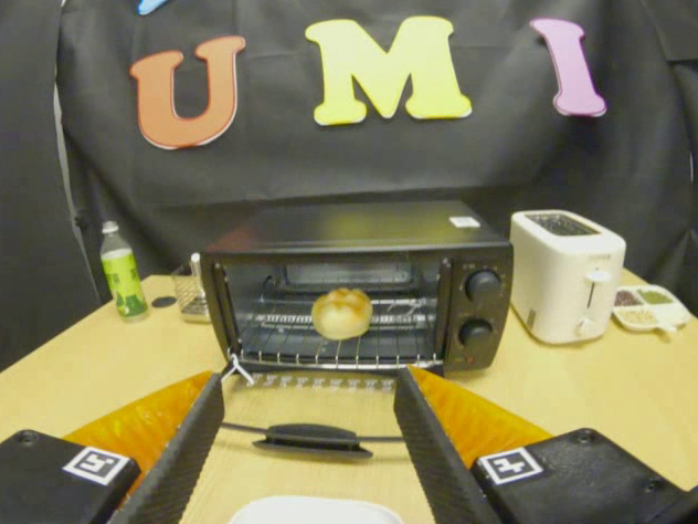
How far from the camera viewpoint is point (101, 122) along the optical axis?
2.175ft

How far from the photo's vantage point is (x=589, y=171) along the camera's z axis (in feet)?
2.325

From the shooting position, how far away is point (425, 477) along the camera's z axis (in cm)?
9.5

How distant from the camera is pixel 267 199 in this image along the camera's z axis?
0.749 metres

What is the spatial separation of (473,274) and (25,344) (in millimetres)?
962

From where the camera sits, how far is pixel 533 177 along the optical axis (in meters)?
0.722

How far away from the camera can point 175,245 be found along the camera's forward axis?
78.7 centimetres

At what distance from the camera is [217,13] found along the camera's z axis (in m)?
0.617

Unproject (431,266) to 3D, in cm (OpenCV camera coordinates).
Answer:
(8.4, 0.7, 35.5)

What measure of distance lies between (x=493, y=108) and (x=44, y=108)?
3.644 feet

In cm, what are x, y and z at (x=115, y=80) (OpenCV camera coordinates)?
(-58.8, -52.6, 64.1)

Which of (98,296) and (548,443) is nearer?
(548,443)

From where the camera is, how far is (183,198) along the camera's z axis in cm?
74.8

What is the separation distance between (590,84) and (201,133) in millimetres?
981

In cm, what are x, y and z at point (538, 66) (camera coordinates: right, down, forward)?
(47.6, -51.5, 63.3)

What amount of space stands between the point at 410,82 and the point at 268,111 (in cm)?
32.5

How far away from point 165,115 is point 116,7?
0.486 m

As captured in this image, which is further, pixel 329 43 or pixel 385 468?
pixel 329 43

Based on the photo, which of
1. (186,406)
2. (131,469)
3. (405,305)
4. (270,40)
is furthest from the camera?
(270,40)

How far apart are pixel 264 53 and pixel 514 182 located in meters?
0.664

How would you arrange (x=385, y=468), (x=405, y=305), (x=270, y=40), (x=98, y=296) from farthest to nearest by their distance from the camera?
(x=98, y=296)
(x=270, y=40)
(x=405, y=305)
(x=385, y=468)

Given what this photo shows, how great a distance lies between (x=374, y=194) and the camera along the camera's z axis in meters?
0.741

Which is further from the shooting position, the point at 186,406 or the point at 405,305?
the point at 405,305
